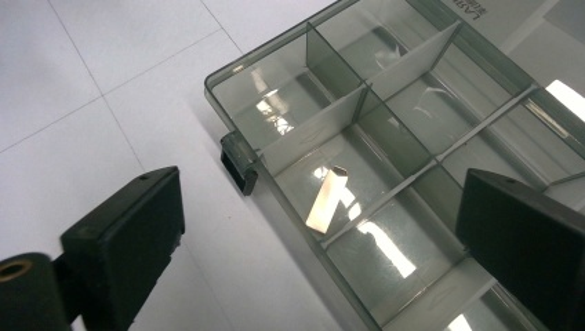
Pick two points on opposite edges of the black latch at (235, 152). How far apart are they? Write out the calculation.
True size ≈ 2.6 cm
Opposite edges: (225, 137), (254, 182)
Apparent size = √((254 − 225)² + (182 − 137)²) = 54 px
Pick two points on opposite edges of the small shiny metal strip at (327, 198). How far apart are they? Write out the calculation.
True size ≈ 1.2 cm
Opposite edges: (317, 194), (337, 202)
Apparent size = √((337 − 317)² + (202 − 194)²) = 22 px
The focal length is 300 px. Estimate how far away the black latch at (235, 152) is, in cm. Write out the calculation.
Distance = focal length × true size ÷ apparent size = 300 × 2.6 ÷ 54 = 14.4 cm
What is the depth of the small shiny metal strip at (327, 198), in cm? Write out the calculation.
Distance = focal length × true size ÷ apparent size = 300 × 1.2 ÷ 22 = 16.4 cm
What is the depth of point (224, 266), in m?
0.158
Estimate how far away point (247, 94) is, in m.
0.188
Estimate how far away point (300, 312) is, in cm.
15.0
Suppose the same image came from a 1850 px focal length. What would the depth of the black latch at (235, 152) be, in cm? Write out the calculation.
Distance = focal length × true size ÷ apparent size = 1850 × 2.6 ÷ 54 = 89.1 cm
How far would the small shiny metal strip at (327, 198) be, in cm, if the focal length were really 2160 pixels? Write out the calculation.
Distance = focal length × true size ÷ apparent size = 2160 × 1.2 ÷ 22 = 117.8 cm
